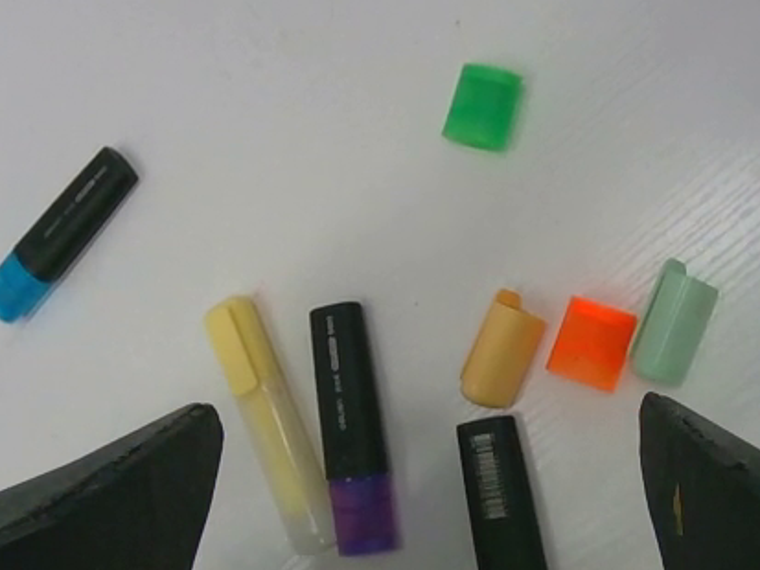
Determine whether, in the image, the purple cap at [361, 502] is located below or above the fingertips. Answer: below
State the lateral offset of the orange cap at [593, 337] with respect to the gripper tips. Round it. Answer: 0.06m to the right
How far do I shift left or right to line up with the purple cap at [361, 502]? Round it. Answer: 0.03m to the left
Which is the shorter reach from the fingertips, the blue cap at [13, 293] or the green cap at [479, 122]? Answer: the green cap
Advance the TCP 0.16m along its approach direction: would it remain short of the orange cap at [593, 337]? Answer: no
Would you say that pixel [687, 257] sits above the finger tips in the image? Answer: yes
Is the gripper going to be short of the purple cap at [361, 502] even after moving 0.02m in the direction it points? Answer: yes
